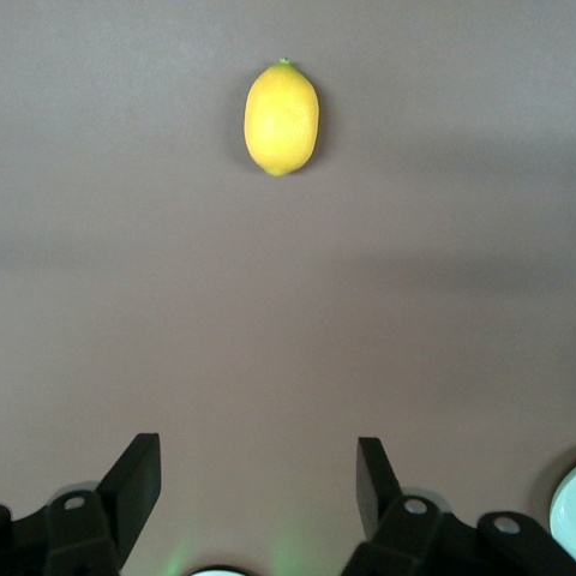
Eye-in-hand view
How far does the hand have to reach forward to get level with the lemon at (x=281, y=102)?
0.220 m
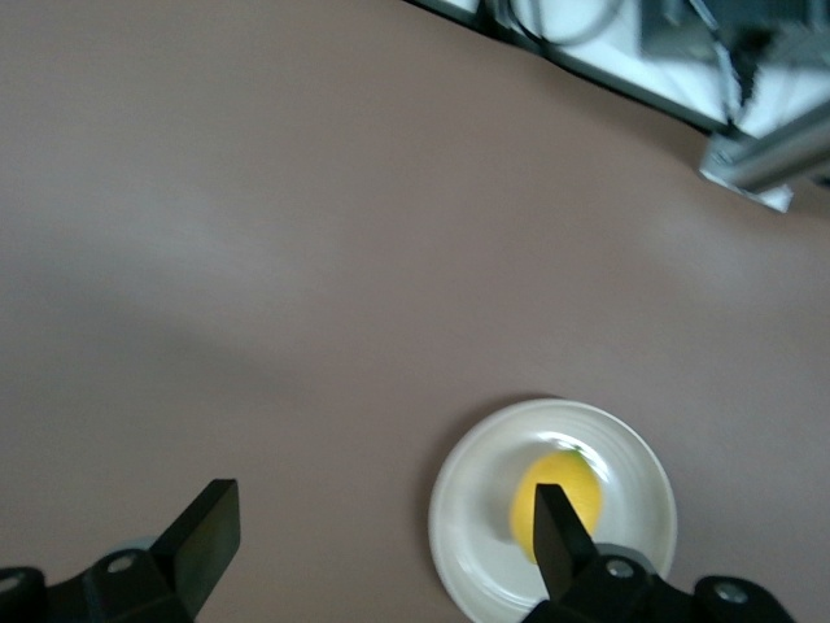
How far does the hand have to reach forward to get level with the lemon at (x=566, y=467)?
0.206 m
